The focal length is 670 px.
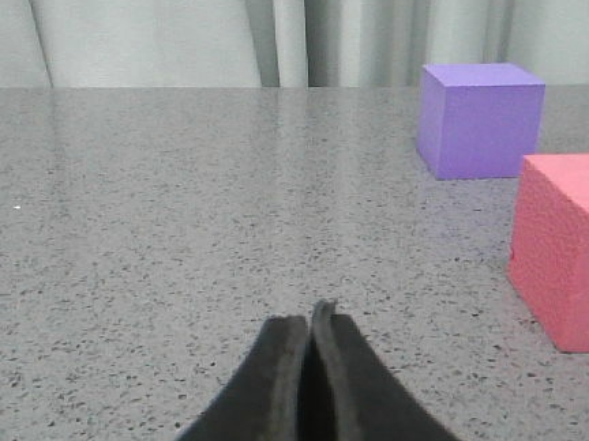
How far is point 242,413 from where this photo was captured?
0.084 metres

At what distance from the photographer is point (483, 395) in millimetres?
233

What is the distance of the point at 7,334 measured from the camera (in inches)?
10.68

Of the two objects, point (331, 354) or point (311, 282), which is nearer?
point (331, 354)

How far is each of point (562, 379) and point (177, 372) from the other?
5.46 inches

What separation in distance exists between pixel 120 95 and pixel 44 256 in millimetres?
303

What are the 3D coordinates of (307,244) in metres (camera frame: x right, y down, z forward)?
(0.007, 0.012, 0.337)

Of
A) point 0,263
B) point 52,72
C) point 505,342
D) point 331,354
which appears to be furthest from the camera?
point 52,72

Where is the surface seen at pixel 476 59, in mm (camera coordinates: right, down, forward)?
(175, -155, 637)

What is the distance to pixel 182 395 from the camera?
0.236 m

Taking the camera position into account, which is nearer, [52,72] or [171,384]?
[171,384]

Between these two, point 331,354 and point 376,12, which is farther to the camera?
point 376,12

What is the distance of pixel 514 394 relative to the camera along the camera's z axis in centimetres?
23.3

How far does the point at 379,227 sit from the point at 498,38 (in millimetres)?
394

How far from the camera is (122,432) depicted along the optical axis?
0.220 m

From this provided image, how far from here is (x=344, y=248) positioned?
33.4 cm

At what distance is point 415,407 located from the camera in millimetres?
85

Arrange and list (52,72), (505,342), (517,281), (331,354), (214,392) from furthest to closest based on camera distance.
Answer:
(52,72), (517,281), (505,342), (214,392), (331,354)

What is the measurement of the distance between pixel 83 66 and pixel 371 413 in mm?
606

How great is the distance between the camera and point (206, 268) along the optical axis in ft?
1.035

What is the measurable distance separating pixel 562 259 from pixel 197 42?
17.70 inches

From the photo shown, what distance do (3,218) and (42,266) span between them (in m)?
0.067

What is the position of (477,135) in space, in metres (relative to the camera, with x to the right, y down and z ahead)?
(0.111, -0.052, 0.404)
